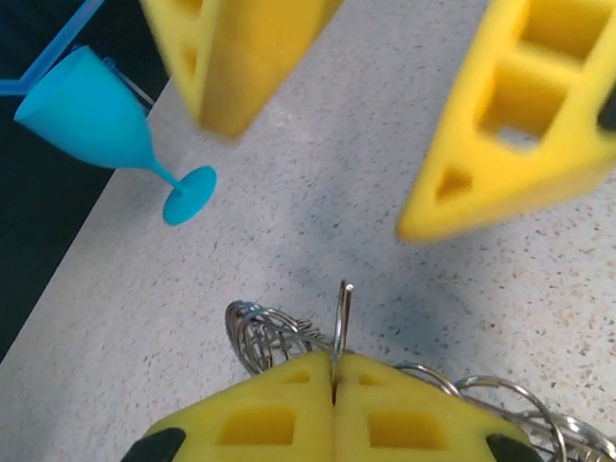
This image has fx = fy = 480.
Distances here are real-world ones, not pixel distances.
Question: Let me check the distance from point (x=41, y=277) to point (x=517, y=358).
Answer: Around 55.2 cm, point to point.

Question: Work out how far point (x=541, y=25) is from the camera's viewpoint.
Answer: Estimated at 6.3 cm.

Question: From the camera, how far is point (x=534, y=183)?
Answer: About 6.5 cm from the camera.

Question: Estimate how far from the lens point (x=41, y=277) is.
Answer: It's about 58.7 cm away.

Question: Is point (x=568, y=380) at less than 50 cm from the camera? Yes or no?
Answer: yes

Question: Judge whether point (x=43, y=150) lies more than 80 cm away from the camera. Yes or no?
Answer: no

